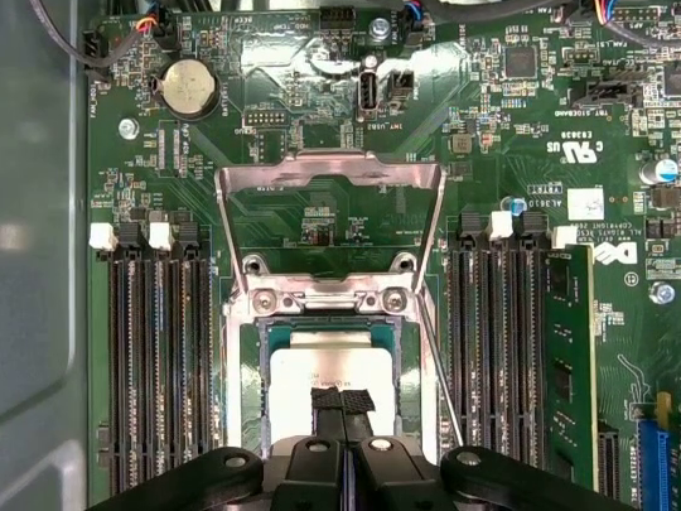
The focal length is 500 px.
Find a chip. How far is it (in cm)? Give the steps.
Pixel: (518, 57)
Opposite edges: (505, 62), (536, 62)
Apparent span = 536 − 505 = 31 px
Actual span ≈ 1.2 cm
Depth = focal length × actual span ÷ apparent span = 500 × 1.2 ÷ 31 = 19.4 cm
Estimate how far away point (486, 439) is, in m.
0.18
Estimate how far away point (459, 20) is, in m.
0.17
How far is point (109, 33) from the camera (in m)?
0.19
